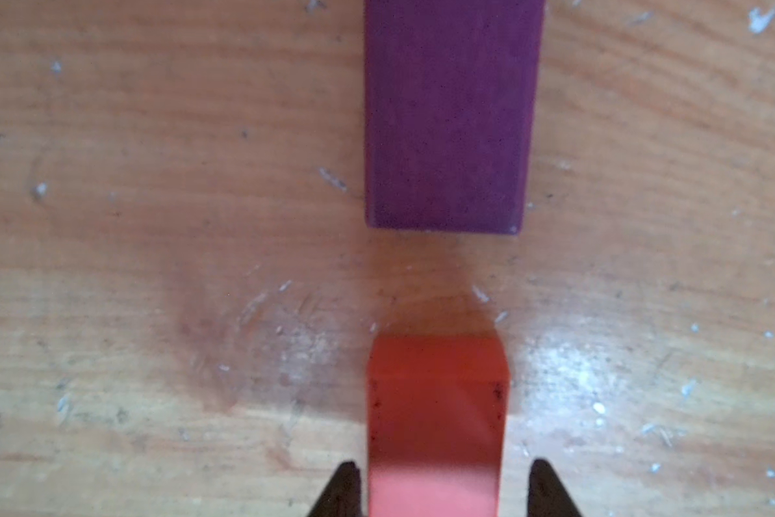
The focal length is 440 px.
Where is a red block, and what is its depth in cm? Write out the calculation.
Position in the image: (431, 467)
Endpoints: (368, 469), (501, 469)
Span in the image = 501 - 368 = 133 px
True span ≈ 2.7 cm
Distance = focal length * true span / span in the image = 440 * 2.7 / 133 = 8.9 cm
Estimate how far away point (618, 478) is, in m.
0.11
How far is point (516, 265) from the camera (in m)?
0.10
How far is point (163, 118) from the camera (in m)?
0.09
